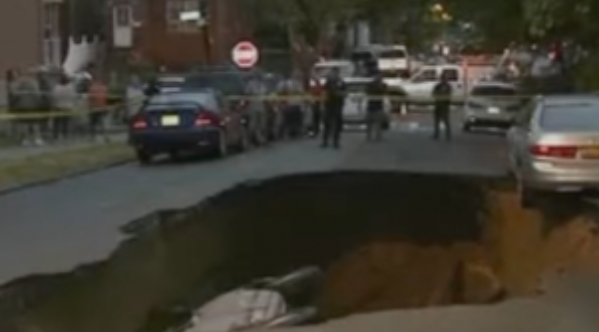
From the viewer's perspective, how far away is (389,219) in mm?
22569

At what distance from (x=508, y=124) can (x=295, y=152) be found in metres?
11.0

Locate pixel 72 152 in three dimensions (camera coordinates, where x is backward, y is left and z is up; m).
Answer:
(-32.21, 4.66, 0.28)

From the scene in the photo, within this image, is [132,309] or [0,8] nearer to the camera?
[132,309]

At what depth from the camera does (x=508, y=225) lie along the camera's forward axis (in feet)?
69.5

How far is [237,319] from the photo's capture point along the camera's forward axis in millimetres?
13454

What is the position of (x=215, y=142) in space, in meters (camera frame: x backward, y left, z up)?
(-31.60, 1.67, 0.48)

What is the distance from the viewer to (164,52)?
78.4m

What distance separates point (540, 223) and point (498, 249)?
0.79 m

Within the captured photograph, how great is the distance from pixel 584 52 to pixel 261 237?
97.9ft

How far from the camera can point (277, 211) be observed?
2303 centimetres

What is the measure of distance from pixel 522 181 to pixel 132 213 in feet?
18.8

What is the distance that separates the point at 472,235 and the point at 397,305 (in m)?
4.14

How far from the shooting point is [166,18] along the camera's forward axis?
7848 cm

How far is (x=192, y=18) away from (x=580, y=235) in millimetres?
52271

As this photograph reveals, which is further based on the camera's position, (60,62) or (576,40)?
(60,62)

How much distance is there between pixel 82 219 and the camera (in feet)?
63.8

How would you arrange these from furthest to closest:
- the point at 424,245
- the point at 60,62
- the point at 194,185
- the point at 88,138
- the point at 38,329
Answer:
the point at 60,62 > the point at 88,138 > the point at 194,185 > the point at 424,245 > the point at 38,329

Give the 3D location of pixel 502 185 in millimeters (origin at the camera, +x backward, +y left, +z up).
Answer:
(-25235, -3202, -311)

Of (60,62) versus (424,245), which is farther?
(60,62)

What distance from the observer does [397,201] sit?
24.2 meters

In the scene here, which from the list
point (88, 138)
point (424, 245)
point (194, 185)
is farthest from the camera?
point (88, 138)

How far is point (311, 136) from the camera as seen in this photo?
138 ft
